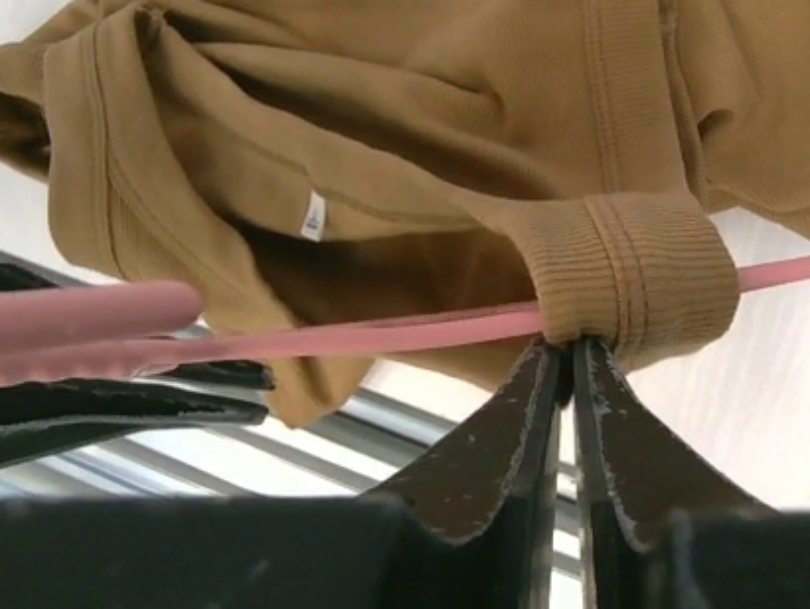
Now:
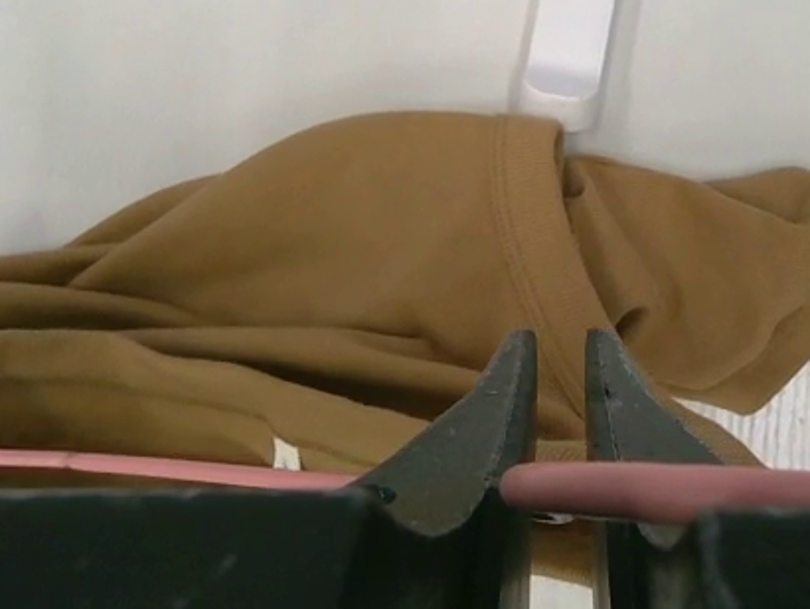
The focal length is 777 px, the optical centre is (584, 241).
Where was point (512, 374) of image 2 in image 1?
on the gripper
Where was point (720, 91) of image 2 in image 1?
out of view
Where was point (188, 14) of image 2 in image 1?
out of view
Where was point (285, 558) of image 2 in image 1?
on the gripper
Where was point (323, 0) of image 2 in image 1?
out of view
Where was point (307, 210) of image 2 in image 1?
out of view
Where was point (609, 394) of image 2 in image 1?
on the gripper
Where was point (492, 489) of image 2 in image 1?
on the gripper
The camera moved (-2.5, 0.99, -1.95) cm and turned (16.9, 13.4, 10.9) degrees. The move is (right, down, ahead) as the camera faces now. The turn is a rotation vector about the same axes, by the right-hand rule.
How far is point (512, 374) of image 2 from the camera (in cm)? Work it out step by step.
Match in image 1: it moves with the camera, so can't triangulate
Estimated depth ≈ 11.7 cm
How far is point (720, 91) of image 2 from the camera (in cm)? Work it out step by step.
Match in image 1: out of view, so can't triangulate
Estimated depth ≈ 31.3 cm
